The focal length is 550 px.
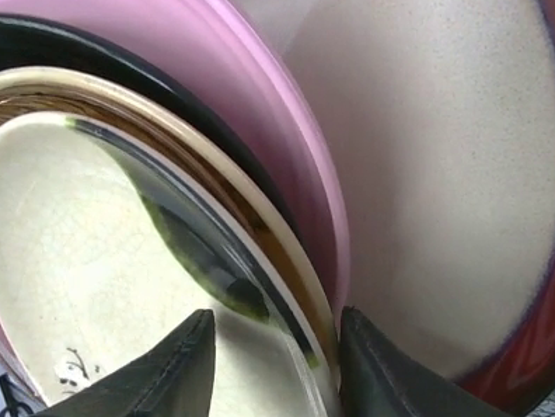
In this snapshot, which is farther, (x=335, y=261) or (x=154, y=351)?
(x=335, y=261)

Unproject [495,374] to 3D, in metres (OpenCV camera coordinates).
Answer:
(0.060, 0.045, 0.146)

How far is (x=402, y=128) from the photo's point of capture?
154mm

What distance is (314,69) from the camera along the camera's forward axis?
0.17 metres

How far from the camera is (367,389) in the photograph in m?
0.10

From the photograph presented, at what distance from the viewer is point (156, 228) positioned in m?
0.15

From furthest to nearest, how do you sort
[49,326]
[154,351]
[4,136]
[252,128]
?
[49,326], [4,136], [252,128], [154,351]

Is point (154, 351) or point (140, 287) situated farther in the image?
point (140, 287)

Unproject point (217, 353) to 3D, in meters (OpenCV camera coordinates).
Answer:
(-0.017, 0.040, 0.152)

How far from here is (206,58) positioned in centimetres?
12.6

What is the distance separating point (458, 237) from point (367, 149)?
0.04m

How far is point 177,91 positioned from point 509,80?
0.08 metres

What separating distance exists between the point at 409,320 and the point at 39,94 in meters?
0.12

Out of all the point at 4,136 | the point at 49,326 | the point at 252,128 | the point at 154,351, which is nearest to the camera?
the point at 154,351

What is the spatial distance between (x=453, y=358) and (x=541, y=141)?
0.228ft

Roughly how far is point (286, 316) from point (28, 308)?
12.5cm

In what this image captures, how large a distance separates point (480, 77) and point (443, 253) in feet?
0.16

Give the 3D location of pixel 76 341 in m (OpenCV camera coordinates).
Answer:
(-0.073, 0.048, 0.196)

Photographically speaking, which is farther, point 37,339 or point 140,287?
point 37,339

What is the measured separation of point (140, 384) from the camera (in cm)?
8.9

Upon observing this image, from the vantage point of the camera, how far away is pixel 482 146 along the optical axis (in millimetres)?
138

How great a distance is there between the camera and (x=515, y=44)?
12.6 cm

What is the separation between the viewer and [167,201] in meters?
0.13
